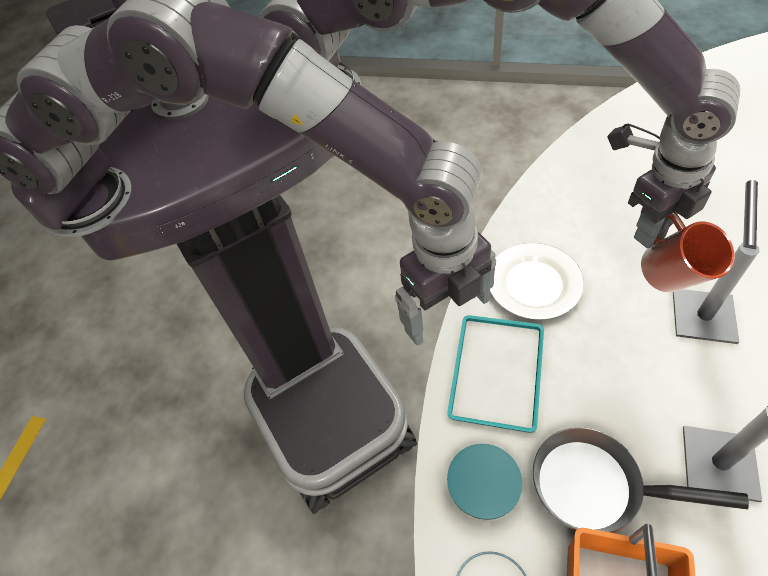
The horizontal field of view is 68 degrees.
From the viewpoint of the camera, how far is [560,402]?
0.962 meters

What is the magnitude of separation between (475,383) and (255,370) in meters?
0.954

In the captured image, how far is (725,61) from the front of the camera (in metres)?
1.424

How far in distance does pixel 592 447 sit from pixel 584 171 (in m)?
0.628

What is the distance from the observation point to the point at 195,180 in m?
0.795

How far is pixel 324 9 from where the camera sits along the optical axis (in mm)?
715

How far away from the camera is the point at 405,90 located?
2.914 meters

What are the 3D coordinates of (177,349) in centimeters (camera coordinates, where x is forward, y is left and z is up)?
(215.5, 78.0, -23.2)

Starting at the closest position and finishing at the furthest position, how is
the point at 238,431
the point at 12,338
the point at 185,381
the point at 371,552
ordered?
1. the point at 371,552
2. the point at 238,431
3. the point at 185,381
4. the point at 12,338

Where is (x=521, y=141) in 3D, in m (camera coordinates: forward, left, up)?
(2.612, -0.630, 0.671)

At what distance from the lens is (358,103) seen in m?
0.489

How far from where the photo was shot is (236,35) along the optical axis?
0.462m

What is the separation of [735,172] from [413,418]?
3.828 feet

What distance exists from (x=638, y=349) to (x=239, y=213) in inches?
28.12

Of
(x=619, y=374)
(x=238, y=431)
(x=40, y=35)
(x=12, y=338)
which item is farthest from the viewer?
(x=40, y=35)

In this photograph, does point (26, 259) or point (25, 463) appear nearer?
point (25, 463)

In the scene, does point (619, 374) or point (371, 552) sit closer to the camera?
point (619, 374)

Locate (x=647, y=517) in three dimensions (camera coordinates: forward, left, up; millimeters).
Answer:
(847, -391, -341)

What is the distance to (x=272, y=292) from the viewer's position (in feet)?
4.610

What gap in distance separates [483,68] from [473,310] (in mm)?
2133

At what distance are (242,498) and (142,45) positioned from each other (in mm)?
1620

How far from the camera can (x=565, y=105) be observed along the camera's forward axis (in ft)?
8.935

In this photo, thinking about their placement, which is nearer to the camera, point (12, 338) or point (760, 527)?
point (760, 527)
